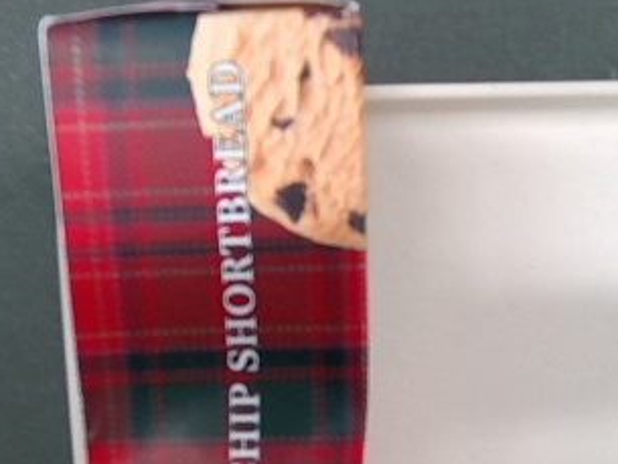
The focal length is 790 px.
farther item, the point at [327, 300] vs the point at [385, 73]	The point at [385, 73].
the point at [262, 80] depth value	9.6 centimeters.
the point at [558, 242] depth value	18.8 centimeters.
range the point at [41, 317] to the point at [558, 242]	12.5 centimeters.
